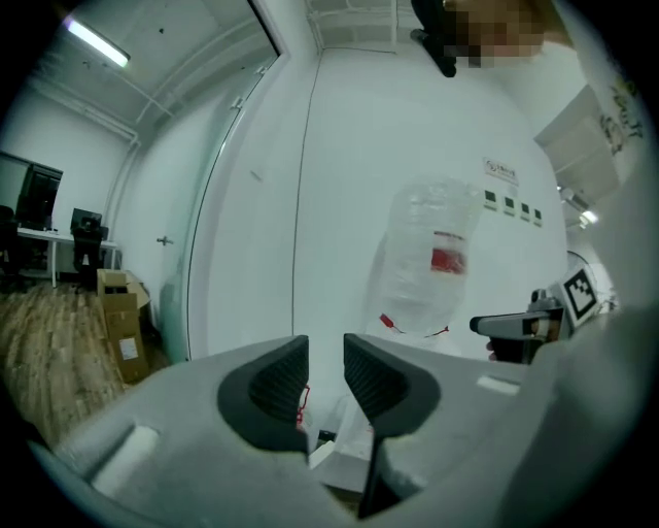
Operator: Tell me if the surface at column 269, row 303 is nearer to the camera than 100cm. (Y/N)
Robot: Y
Operator: Could you estimate how far the surface at column 285, row 212 is from the camera? Answer in a sentence.
Robot: The surface at column 285, row 212 sits about 69.5cm away.
Operator: What is the distance between the camera and the surface at column 305, row 188? Tell me briefly.
Robot: Looks like 68.3cm.
Operator: How much distance separates the camera from the surface at column 217, row 209? Tell me briefly.
Robot: Looks like 52.8cm.
Operator: How far is the surface at column 387, row 133 from where the picture was taken? Tell me briefly.
Robot: About 61.9cm from the camera.
Operator: distance from camera to the surface at column 370, row 154? Tell me briefly.
Robot: Estimated at 63.1cm.
